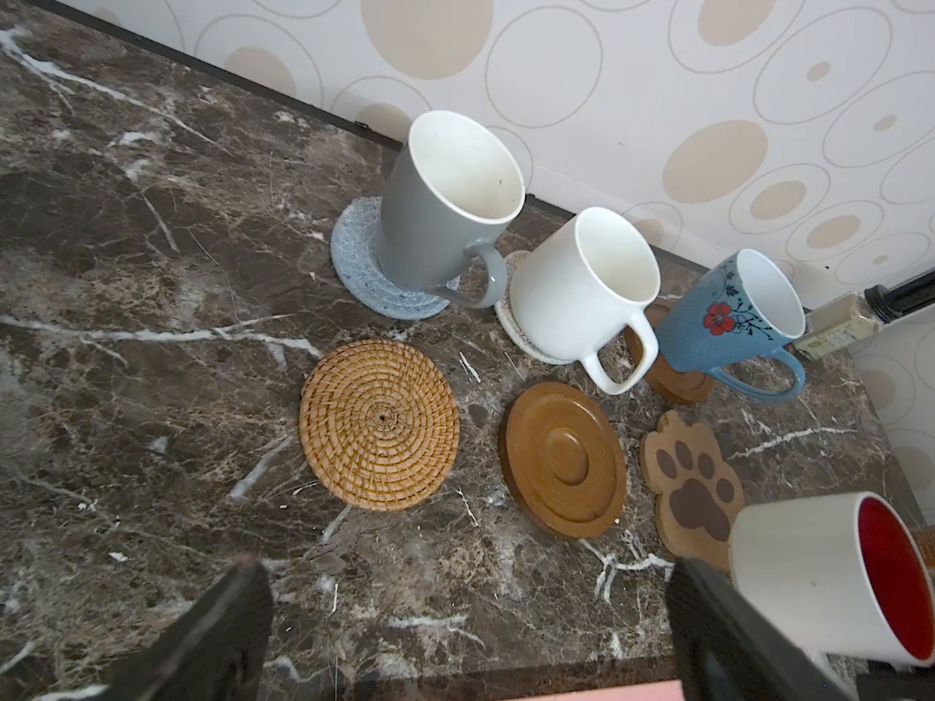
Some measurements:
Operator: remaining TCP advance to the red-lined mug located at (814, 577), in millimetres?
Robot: 114
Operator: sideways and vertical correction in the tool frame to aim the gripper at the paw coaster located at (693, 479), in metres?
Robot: 0.198 right, 0.201 down
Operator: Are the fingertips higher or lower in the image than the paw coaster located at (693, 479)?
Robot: lower
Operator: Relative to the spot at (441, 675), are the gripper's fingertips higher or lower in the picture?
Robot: higher
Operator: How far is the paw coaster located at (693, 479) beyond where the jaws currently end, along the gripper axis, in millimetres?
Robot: 239
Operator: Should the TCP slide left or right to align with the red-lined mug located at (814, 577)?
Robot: right
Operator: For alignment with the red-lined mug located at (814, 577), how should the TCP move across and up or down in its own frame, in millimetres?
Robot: 203 right, 154 down
